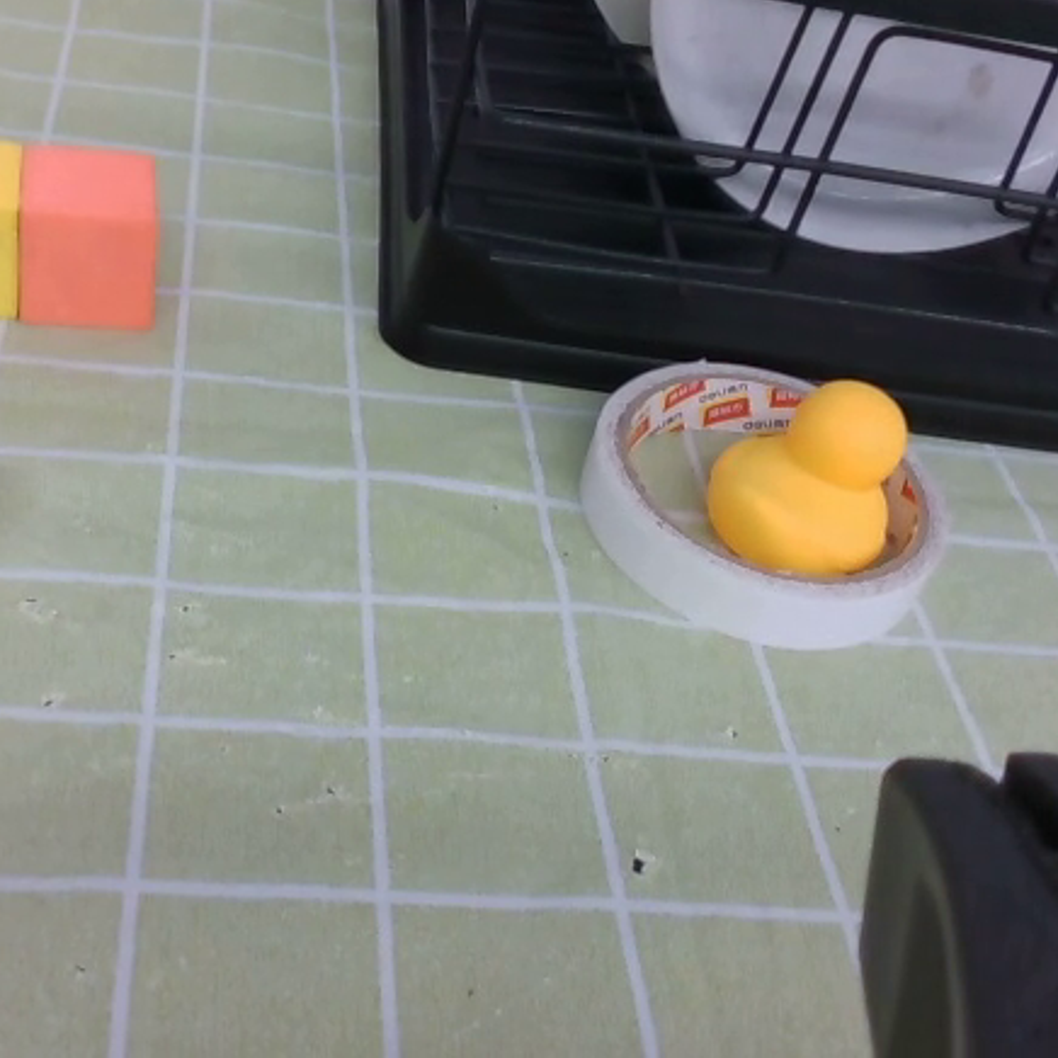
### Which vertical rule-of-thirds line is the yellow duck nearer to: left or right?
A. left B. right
B.

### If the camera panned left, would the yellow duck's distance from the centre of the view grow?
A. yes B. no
A.

